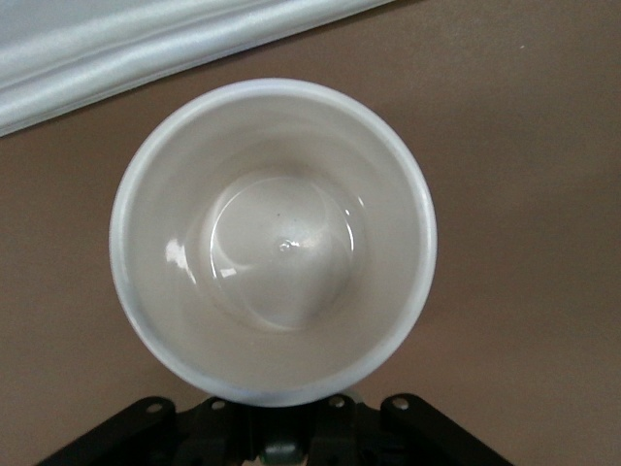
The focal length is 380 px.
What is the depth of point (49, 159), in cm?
22.3
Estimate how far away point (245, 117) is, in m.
0.128
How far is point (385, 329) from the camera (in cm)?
12.7
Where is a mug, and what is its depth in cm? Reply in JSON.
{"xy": [273, 239], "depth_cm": 17.8}
